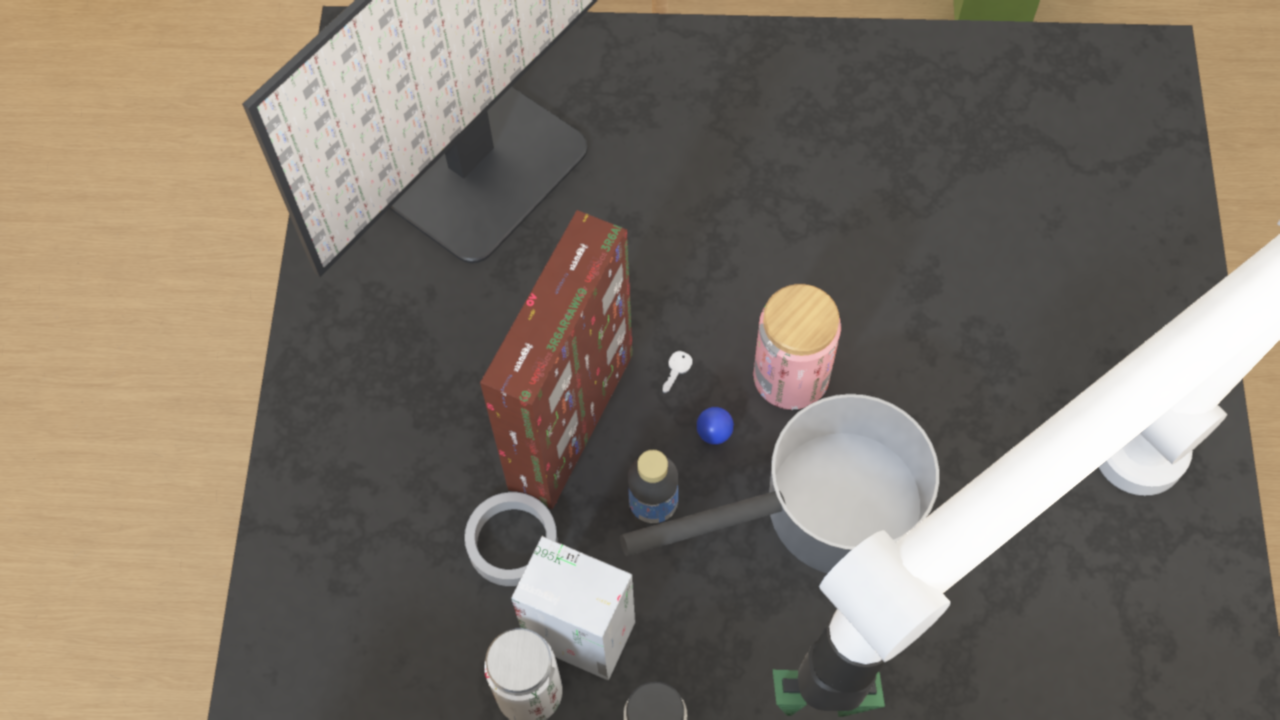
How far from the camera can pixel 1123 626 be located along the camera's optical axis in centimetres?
158.4

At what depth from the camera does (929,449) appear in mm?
1575

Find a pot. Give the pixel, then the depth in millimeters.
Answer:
[829, 483], 1653 millimeters

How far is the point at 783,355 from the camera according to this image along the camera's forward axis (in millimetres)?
1581

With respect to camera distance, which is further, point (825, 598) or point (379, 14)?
point (825, 598)

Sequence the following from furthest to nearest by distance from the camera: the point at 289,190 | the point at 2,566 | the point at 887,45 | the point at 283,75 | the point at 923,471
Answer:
the point at 2,566 > the point at 887,45 > the point at 923,471 > the point at 289,190 > the point at 283,75

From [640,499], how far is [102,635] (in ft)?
3.742

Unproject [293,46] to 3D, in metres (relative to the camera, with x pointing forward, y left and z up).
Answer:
(2.791, 0.631, 0.571)

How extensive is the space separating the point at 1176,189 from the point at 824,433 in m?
0.534

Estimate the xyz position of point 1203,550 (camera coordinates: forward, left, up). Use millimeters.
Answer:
(1618, -595, -201)

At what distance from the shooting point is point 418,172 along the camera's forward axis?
1699 millimetres

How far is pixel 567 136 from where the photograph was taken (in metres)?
1.844

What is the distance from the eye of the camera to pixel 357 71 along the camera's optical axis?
4.860ft

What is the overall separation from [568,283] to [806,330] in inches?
10.68

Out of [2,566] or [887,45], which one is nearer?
[887,45]

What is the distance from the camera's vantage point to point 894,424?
5.310ft

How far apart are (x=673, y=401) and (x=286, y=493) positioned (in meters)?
0.434

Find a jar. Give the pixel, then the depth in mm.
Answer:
(523,675), 1440 mm

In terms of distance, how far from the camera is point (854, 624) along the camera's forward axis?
1.266m
